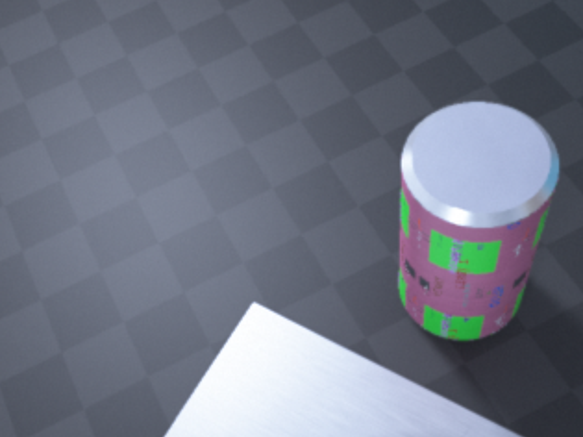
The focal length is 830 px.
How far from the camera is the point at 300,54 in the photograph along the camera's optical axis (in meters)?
0.565

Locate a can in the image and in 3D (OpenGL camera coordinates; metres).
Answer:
[472, 215], at (0.074, 0.001, -0.343)

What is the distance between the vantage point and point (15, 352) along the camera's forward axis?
0.466 m

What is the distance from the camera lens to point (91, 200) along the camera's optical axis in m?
0.518

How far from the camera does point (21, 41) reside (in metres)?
0.600

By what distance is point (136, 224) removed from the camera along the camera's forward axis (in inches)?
19.86

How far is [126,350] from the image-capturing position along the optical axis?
0.459 meters

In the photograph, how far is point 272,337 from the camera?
45.2 cm
